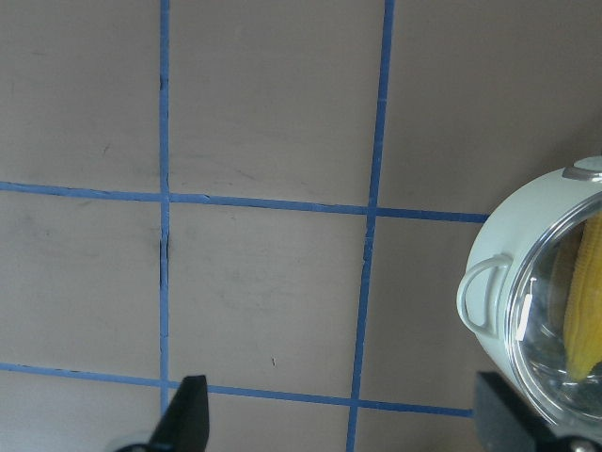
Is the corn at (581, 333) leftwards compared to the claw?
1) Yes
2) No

2

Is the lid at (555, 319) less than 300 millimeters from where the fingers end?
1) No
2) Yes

1

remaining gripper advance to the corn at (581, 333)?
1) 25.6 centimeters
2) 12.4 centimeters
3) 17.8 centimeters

1

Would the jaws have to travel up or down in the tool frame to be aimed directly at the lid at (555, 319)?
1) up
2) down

2

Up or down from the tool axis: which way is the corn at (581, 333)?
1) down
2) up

1

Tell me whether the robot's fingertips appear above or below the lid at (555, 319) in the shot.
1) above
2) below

2

